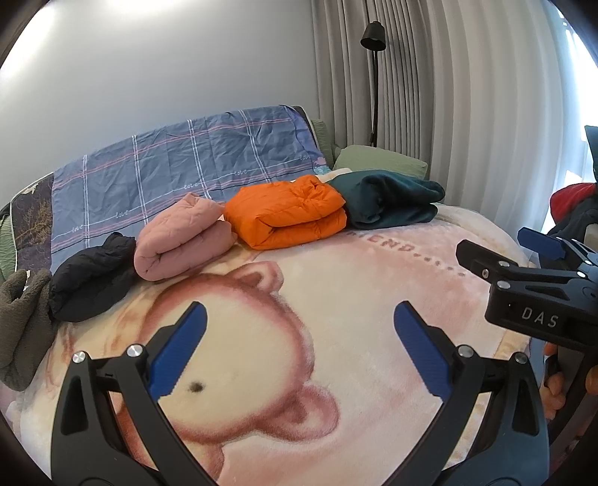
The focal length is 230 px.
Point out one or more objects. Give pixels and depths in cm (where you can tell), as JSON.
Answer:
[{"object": "black jacket", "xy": [90, 277]}, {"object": "orange puffer jacket", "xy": [292, 209], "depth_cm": 42.7}, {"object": "bear blanket", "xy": [336, 299], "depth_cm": 29.8}, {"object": "pink garment", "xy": [179, 236], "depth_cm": 37.9}]

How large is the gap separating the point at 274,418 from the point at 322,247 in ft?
0.963

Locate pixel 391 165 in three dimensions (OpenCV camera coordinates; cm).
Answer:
(43.4, -34.6, 100.0)

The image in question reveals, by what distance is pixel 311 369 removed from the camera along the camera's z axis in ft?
0.723

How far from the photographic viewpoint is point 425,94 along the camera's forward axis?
86.7 cm

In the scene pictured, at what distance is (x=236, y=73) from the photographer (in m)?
1.117

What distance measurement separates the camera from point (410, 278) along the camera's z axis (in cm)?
30.6

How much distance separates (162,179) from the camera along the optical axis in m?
0.903

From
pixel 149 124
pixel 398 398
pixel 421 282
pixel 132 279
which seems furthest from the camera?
pixel 149 124

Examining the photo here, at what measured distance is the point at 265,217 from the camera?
1.375ft

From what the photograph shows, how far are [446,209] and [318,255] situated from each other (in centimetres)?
39.1

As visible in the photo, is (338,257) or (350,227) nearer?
(338,257)

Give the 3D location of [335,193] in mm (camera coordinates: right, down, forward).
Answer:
(67, -87, 439)

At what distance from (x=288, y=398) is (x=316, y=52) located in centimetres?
189.8

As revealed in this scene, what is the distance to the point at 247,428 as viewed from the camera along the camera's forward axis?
16.2 cm

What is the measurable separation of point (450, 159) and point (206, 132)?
1.257 metres

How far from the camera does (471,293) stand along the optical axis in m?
0.256

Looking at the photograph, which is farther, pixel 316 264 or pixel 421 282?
pixel 316 264
